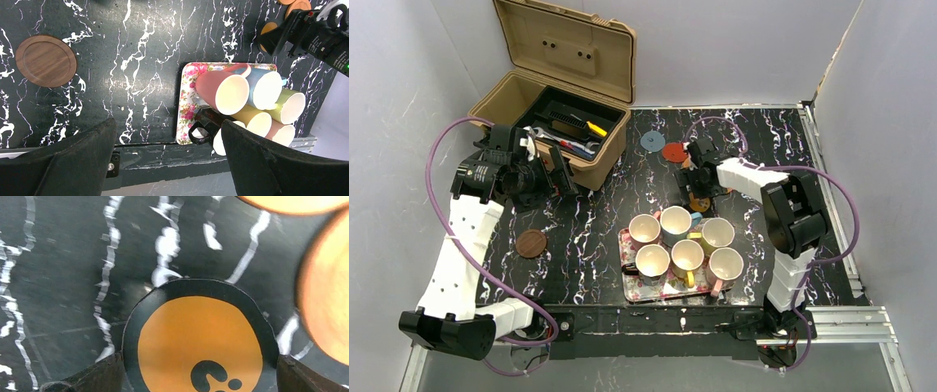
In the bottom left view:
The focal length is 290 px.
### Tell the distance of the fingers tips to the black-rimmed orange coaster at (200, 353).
0.4 cm

